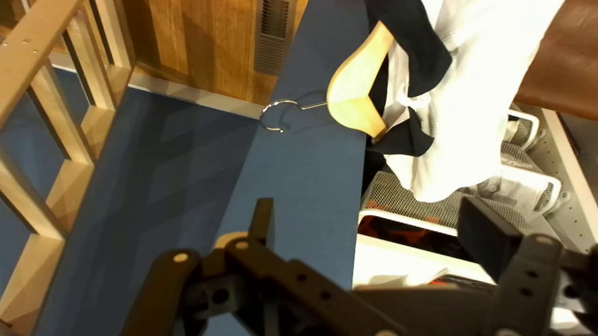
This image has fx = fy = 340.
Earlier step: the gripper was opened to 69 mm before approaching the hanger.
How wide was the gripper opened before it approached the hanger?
69 mm
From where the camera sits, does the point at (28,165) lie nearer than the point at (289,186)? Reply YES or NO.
NO
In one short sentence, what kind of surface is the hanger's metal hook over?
The hook is over a flat blue surface.
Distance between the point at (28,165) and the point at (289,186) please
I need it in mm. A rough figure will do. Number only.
1153
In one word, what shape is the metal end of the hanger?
Hook
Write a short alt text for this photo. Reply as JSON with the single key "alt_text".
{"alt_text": "A wooden hanger with a metal hook lies by black and white fabric on a blue surface, with dark gripper parts in the foreground."}
